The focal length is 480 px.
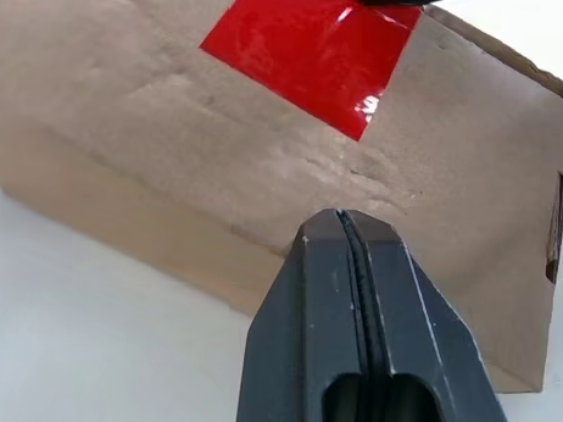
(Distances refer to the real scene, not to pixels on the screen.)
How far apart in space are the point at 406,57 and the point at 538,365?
80 millimetres

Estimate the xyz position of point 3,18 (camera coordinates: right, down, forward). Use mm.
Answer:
(-60, -42, 105)

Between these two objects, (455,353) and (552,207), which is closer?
(455,353)

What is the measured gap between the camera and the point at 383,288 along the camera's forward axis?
0.218ft

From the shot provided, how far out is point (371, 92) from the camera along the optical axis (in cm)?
11.9

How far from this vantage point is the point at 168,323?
0.144m

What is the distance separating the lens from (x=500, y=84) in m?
0.125

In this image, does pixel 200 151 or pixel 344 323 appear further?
pixel 200 151

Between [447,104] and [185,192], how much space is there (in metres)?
0.071

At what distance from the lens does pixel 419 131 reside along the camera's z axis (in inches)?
4.74

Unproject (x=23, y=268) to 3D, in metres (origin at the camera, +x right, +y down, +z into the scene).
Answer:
(-0.072, 0.016, 0.138)

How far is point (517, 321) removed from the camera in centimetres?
10.8

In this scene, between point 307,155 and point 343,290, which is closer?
point 343,290

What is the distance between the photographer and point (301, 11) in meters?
0.125

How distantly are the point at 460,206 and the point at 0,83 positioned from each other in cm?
10.6

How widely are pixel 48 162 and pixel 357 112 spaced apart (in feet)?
0.238

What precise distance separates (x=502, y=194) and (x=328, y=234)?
0.066 meters

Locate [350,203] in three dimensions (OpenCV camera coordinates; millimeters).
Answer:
(16, -2, 109)

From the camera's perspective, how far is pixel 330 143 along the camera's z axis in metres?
0.112

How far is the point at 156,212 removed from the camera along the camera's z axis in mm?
109
